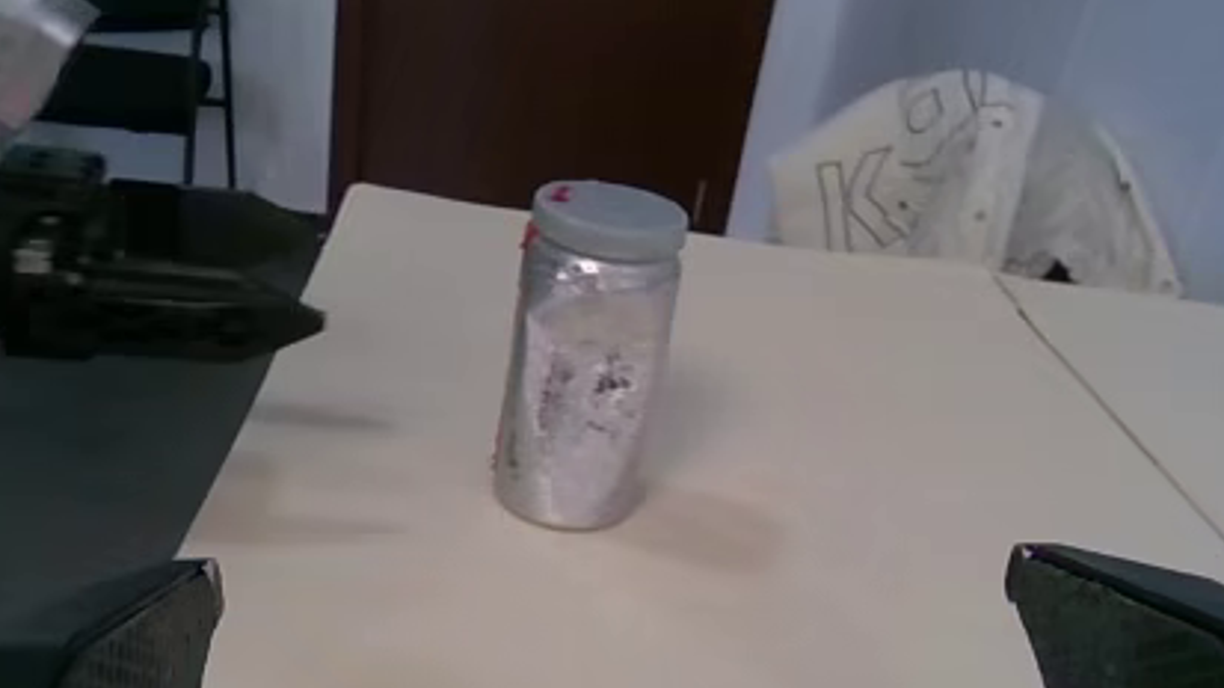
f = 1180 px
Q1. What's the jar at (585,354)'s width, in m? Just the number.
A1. 0.052

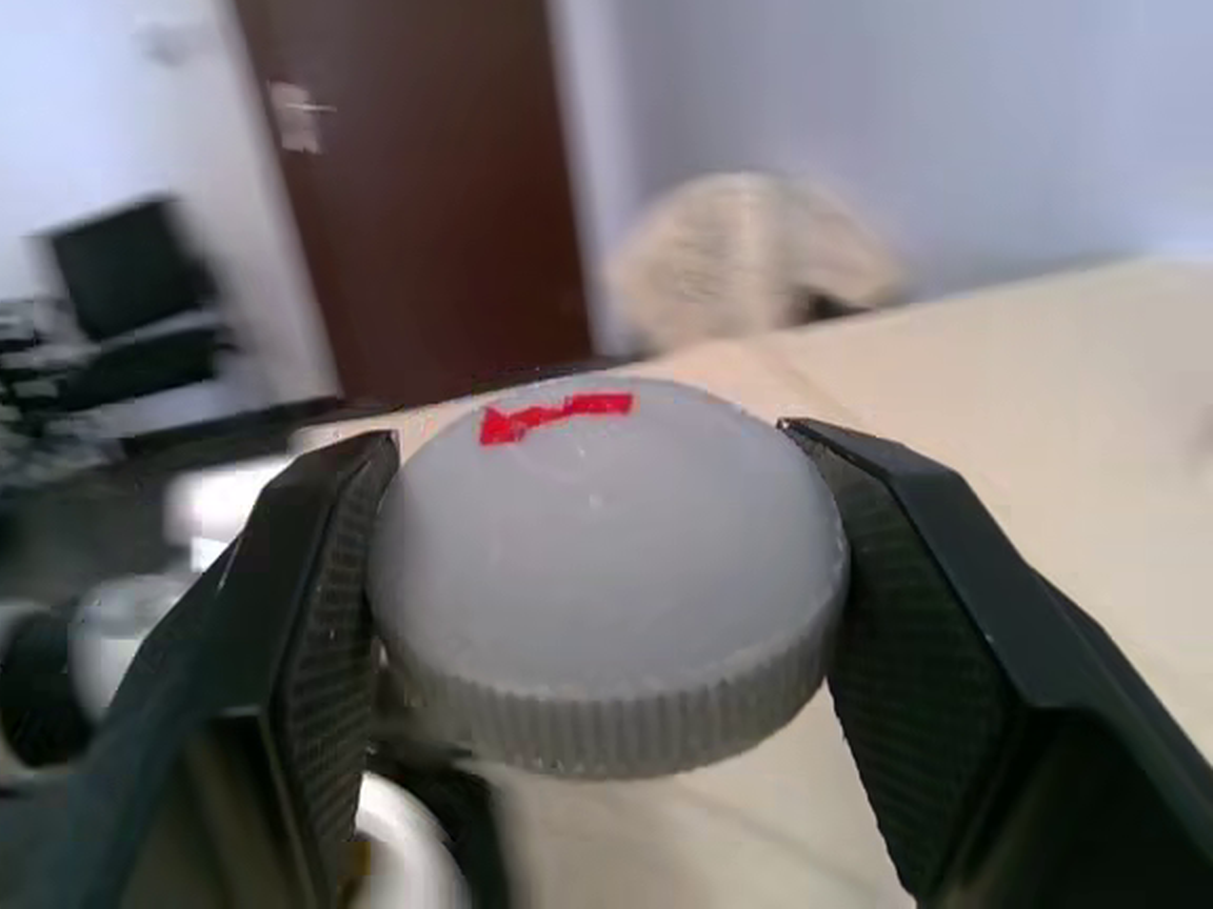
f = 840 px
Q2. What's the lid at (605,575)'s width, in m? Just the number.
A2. 0.046

